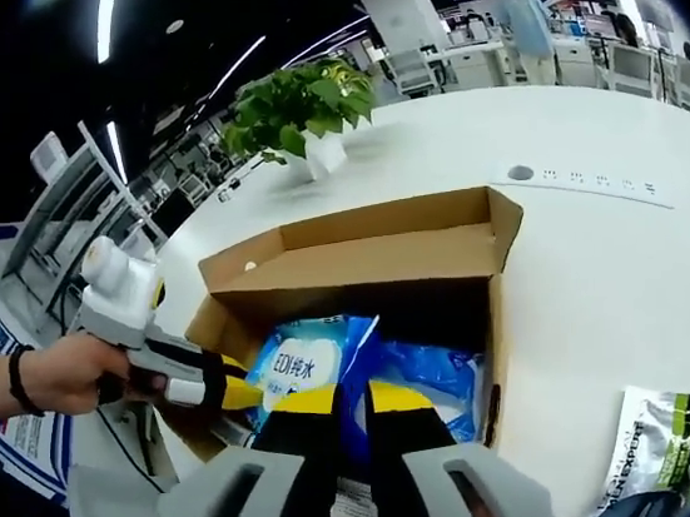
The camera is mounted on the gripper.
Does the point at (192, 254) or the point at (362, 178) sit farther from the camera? the point at (192, 254)
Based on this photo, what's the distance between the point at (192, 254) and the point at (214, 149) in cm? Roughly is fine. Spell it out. five hundred sixty-seven centimetres
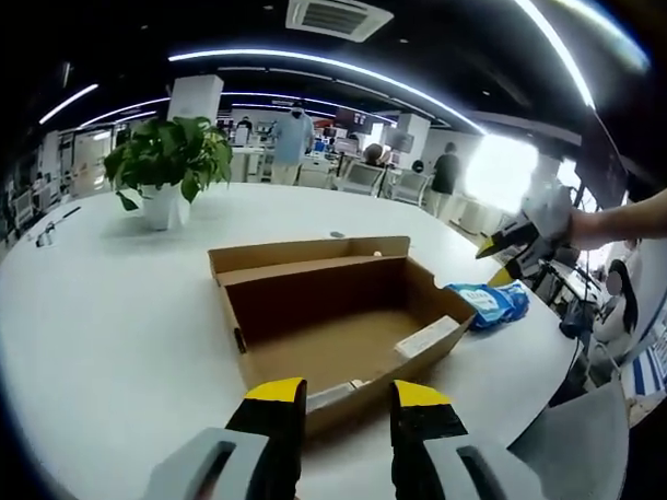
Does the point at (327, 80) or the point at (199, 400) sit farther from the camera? the point at (327, 80)
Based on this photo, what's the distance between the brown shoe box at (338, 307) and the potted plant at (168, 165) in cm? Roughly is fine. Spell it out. forty-six centimetres
